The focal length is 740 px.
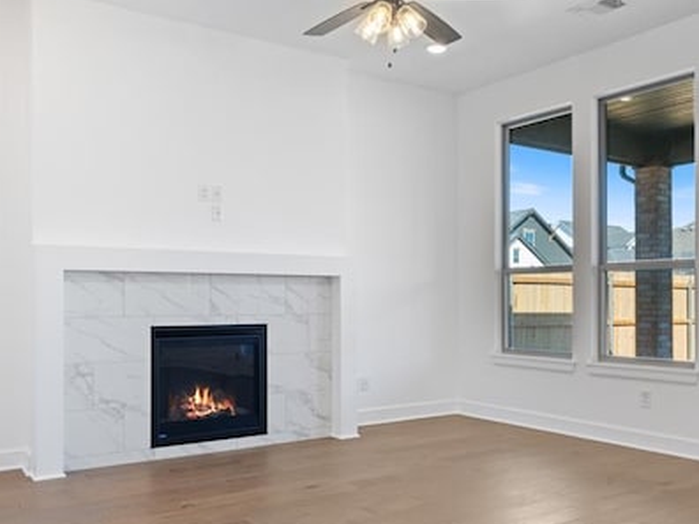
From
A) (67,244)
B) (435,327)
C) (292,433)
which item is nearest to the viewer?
(67,244)

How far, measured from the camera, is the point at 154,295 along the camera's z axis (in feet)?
16.7

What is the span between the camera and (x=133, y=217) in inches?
197

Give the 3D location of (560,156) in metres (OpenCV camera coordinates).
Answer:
(1.74, -0.87, 6.04)

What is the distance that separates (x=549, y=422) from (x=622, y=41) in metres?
2.97

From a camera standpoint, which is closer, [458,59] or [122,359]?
[122,359]

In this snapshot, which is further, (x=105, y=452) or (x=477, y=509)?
(x=105, y=452)

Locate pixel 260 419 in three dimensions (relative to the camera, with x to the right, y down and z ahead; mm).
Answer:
(-653, 1159, 5455)

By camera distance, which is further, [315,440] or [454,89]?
[454,89]

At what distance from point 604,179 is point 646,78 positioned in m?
0.82

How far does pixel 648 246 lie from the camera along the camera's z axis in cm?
530

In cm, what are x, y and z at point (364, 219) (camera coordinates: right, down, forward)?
(13, -36, 636)

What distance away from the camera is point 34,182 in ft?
15.3

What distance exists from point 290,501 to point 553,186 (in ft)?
11.7

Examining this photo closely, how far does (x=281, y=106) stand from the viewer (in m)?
5.62

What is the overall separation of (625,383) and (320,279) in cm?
243

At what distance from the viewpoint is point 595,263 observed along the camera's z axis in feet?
18.4

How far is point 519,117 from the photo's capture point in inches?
248

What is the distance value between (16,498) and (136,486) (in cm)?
62

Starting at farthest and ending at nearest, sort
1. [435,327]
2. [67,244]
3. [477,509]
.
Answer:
1. [435,327]
2. [67,244]
3. [477,509]

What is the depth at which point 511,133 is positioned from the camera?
656 centimetres

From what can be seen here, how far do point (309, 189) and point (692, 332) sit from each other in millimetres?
2953

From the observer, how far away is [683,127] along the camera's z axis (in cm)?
512
